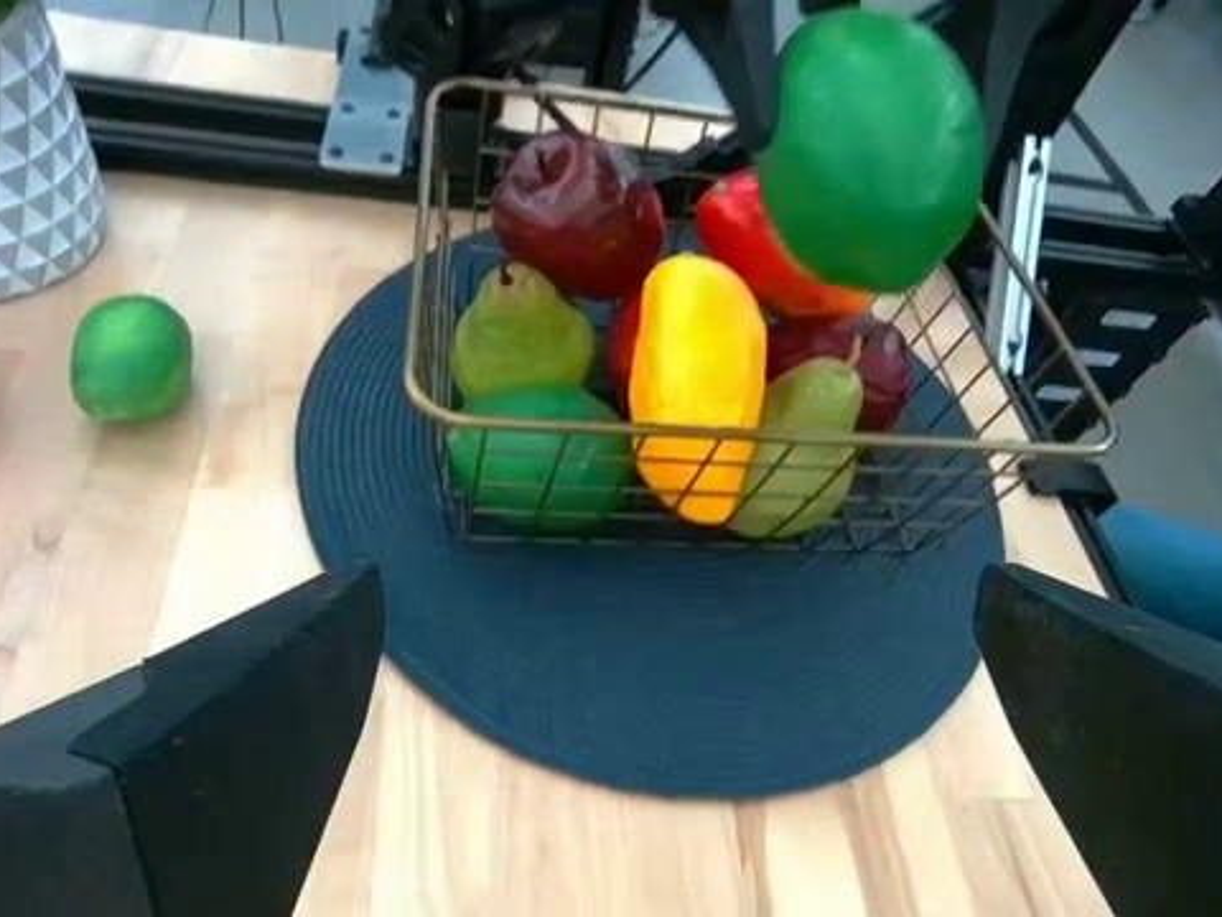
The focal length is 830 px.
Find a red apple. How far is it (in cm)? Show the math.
Pixel: (864, 342)
Opposite edges: (781, 324), (910, 396)
Span in the image = √((910 - 781)² + (396 - 324)²) = 148 px
Actual span ≈ 7.4 cm
Depth = focal length × actual span / span in the image = 830 × 7.4 / 148 = 41.5 cm
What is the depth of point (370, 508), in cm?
38.4
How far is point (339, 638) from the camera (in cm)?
9.4
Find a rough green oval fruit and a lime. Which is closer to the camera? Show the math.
Rough green oval fruit: pixel (869, 166), depth ≈ 22.6 cm
Lime: pixel (133, 342), depth ≈ 36.4 cm
Compare the depths: 22.6 < 36.4
Answer: rough green oval fruit
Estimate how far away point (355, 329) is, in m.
0.453
